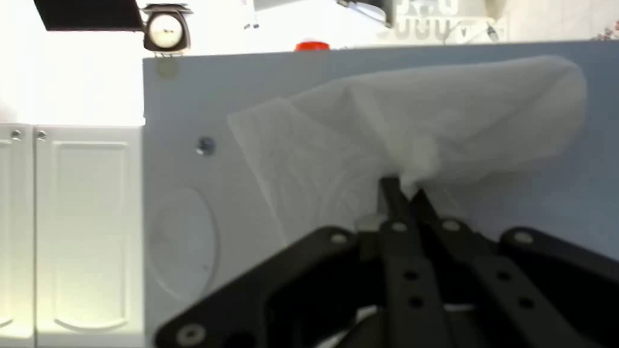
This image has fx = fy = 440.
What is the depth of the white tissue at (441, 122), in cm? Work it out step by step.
Real span ~ 13.3 cm
Opposite edges: (258, 181), (583, 77)
Apparent span = sqrt((583 - 258)**2 + (181 - 77)**2) = 341 px
Depth = focal length * real span / apparent span = 440 * 13.3 / 341 = 17.2 cm
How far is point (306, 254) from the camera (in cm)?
11.1
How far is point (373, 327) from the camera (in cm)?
9.0
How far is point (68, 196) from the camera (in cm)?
153.8
